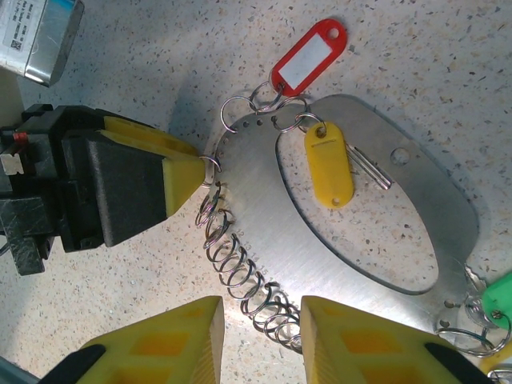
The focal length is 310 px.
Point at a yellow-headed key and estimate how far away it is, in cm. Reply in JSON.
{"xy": [324, 142], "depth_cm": 17.4}
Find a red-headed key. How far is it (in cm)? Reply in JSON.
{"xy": [324, 42], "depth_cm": 17.6}
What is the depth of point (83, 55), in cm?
28.6
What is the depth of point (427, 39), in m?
0.153
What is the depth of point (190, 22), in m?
0.225
